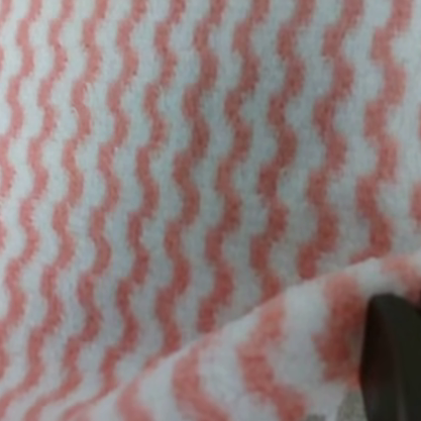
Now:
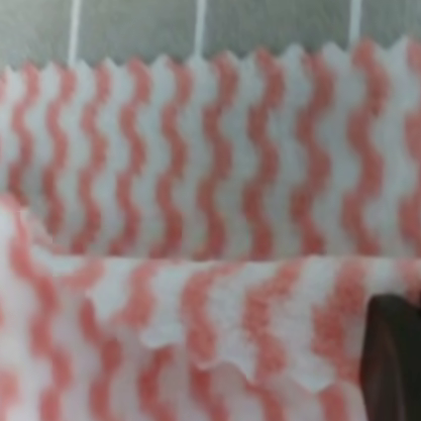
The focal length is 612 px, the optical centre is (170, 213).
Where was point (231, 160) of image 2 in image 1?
[269, 6]
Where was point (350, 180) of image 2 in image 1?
[381, 18]
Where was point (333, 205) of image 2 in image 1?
[364, 42]
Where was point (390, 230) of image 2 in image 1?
[416, 61]
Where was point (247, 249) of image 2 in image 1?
[280, 86]
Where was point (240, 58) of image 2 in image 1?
out of view
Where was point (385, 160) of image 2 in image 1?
out of view
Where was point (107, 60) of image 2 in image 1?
out of view
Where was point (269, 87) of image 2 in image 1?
out of view
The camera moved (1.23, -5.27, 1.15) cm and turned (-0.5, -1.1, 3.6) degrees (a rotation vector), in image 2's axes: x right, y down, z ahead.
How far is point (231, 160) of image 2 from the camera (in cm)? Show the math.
Match in image 1: (269, 6)
Lens distortion: small
Without the rotation = (269, 6) rotated by (0.5, 1.1, -3.6) degrees = (268, -7)
Parallax in y = -7 - 160 = -167 px
Pixels from centre = -7 - 213 = -220 px
Depth = (focal length × move down - pixels from centre × move ahead) / parallax = (612 × (-5.27) - (-220) × 1.15) / (-167) = (-3225.24 - (-253)) / (-167) = -2972.24 / (-167) = 17.8 cm
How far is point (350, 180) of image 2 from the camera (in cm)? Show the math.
Match in image 1: (381, 18)
Lens distortion: small
Without the rotation = (381, 18) rotated by (0.5, 1.1, -3.6) degrees = (382, -3)
Parallax in y = -3 - 180 = -183 px
Pixels from centre = -3 - 213 = -216 px
Depth = (focal length × move down - pixels from centre × move ahead) / parallax = (612 × (-5.27) - (-216) × 1.15) / (-183) = (-3225.24 - (-248.4)) / (-183) = -2976.84 / (-183) = 16.3 cm
